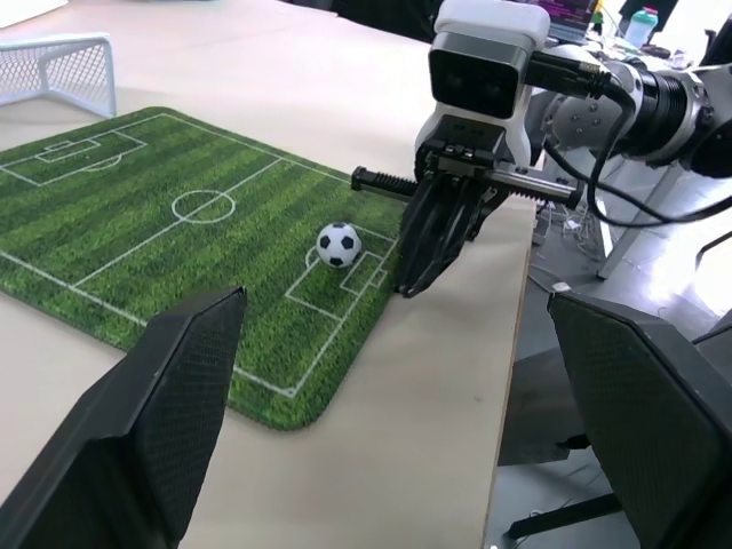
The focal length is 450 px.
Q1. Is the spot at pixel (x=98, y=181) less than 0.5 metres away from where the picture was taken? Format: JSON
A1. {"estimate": true}

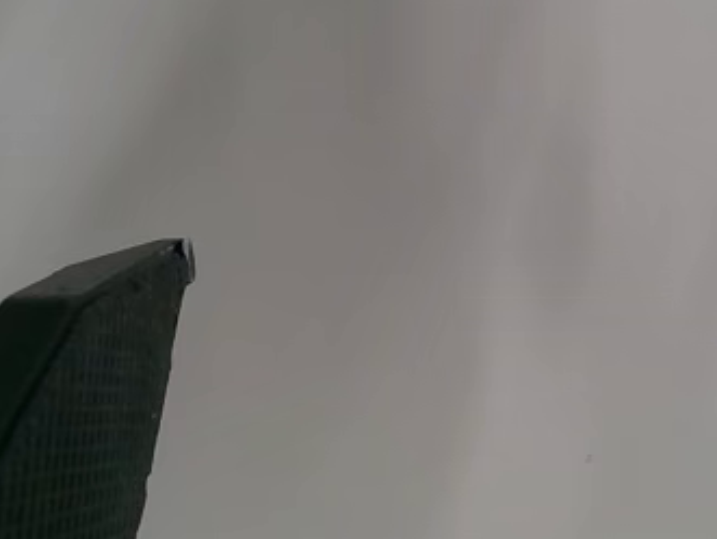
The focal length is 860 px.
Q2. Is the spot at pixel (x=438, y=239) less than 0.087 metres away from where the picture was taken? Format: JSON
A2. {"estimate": false}

